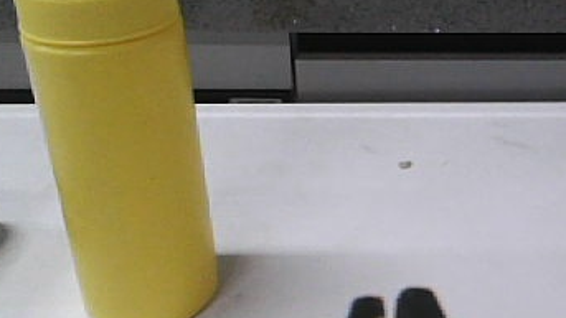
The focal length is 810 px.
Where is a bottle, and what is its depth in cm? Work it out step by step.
Position in the image: (103, 28)
Edges: (33, 89), (186, 56)
Apparent span = sqrt((186 - 33)^2 + (89 - 56)^2) = 157 px
Actual span ≈ 5.9 cm
Distance from the camera = focal length * actual span / apparent span = 810 * 5.9 / 157 = 30.4 cm
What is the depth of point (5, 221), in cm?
46.2
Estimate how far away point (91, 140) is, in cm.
32.2
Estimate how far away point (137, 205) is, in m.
0.339
